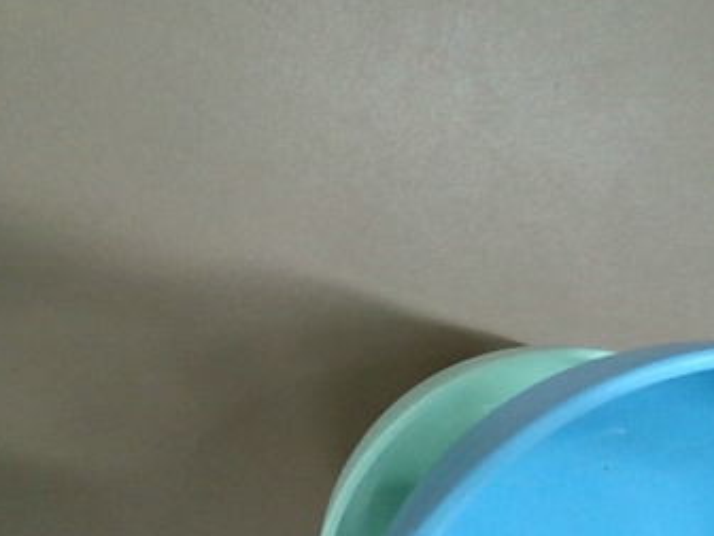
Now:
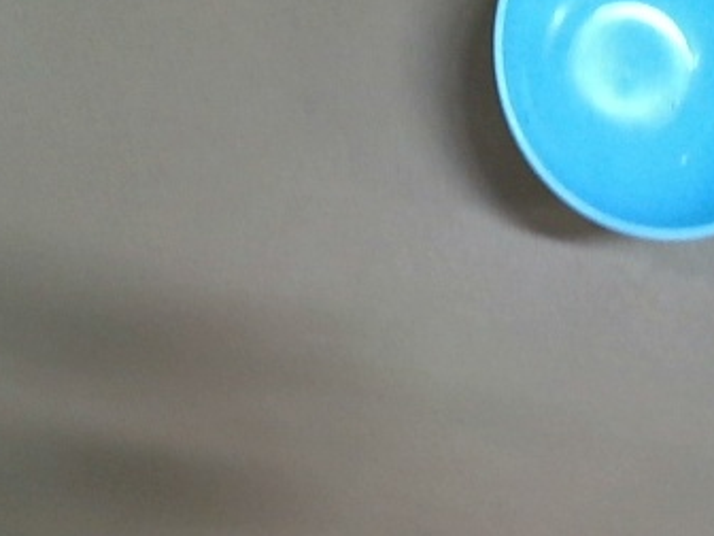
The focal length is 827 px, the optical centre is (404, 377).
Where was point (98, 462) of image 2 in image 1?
out of view
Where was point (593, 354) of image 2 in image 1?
out of view
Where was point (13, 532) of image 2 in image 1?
out of view
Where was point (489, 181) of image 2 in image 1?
out of view
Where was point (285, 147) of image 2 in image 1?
out of view
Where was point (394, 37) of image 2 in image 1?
out of view
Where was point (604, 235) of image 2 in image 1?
out of view
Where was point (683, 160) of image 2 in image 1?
out of view
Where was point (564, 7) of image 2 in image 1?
out of view
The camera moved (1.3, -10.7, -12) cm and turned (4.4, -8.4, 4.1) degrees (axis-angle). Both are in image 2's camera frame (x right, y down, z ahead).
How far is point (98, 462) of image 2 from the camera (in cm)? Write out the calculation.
In image 1: out of view, so can't triangulate
Depth ~ 35.2 cm
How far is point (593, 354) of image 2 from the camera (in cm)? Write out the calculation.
In image 1: out of view, so can't triangulate
Depth ~ 36.3 cm
